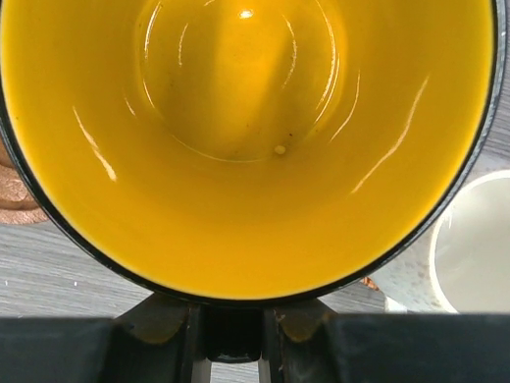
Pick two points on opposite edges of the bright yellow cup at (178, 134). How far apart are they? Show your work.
True size ≈ 9.4 cm
Opposite edges: (3, 134), (484, 134)
Apparent size = 484 - 3 = 481 px
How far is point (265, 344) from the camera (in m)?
0.088
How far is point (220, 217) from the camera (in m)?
0.105
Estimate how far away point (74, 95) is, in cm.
9.0
